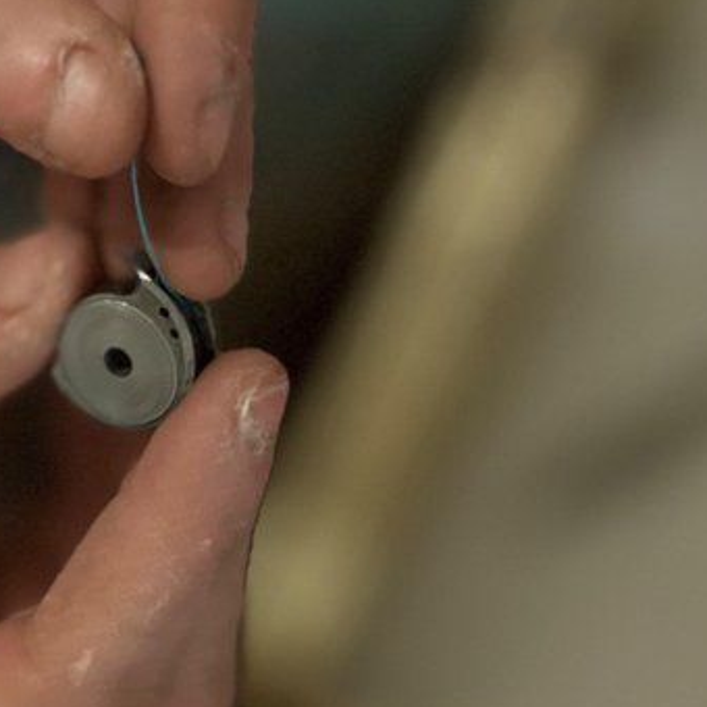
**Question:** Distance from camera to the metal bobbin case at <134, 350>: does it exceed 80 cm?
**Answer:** No

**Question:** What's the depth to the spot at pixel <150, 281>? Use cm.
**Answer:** It's about 44.3 cm away.

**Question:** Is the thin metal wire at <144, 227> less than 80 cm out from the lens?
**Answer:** Yes

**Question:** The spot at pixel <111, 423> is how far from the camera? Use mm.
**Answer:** 451 mm, roughly.

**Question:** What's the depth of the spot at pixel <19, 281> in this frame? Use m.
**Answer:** That's 0.465 m.

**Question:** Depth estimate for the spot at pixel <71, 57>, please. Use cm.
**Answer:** About 42.4 cm from the camera.

